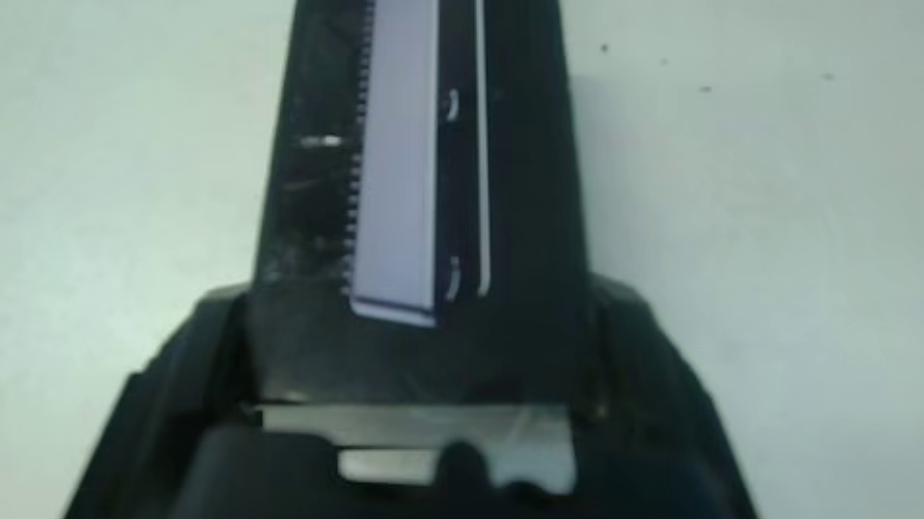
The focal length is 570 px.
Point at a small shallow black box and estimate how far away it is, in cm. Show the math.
Location: (421, 274)
Endpoints: (272, 160), (575, 160)
Span in pixels = 575 - 272 = 303 px
True span: about 5.5 cm
Depth = focal length * true span / span in pixels = 570 * 5.5 / 303 = 10.3 cm
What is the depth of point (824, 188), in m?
0.16
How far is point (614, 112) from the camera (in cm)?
16.8
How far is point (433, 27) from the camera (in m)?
0.12
